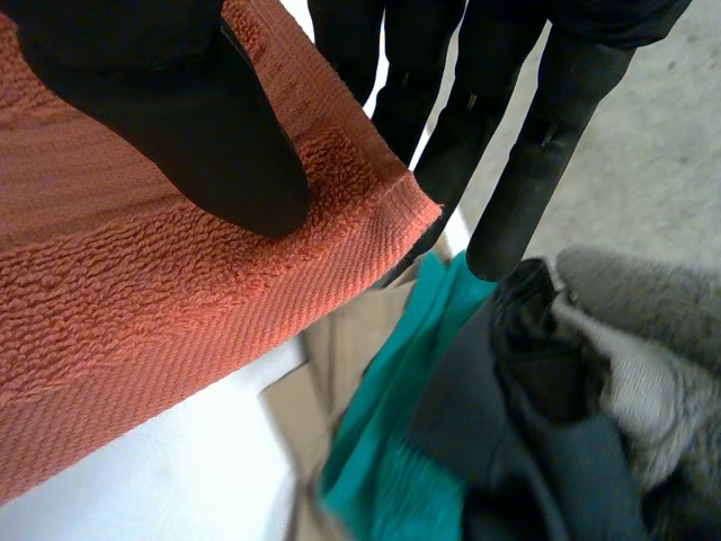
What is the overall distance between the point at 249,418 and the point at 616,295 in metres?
0.18

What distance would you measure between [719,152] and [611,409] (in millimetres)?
471

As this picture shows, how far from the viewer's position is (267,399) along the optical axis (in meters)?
0.20

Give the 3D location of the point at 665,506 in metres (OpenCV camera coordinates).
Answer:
(0.097, 0.075, 0.138)

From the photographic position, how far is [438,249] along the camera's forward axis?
316mm

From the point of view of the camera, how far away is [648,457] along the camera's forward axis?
0.14 meters

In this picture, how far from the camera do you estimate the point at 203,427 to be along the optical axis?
0.17 meters

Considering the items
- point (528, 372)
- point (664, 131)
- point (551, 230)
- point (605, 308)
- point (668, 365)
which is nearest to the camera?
point (668, 365)

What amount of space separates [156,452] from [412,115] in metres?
0.14

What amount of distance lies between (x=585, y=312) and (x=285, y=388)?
15.6 centimetres

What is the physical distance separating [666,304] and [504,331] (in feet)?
0.24

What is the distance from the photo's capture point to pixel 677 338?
0.16m

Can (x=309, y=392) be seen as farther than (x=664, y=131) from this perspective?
No

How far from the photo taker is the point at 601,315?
0.21 metres

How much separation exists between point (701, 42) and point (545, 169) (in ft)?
1.58

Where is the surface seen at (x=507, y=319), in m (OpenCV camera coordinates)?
(0.083, 0.029, 0.243)

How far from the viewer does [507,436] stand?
0.498ft

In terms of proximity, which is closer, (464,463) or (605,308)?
(464,463)

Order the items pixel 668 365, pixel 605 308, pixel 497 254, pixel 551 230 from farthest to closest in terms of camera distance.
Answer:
1. pixel 551 230
2. pixel 605 308
3. pixel 668 365
4. pixel 497 254

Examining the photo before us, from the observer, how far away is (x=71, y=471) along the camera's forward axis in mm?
129

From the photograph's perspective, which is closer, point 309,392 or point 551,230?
point 309,392

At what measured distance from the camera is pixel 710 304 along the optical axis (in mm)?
154

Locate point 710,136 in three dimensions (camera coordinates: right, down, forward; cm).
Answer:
(37.0, -13.6, 46.0)
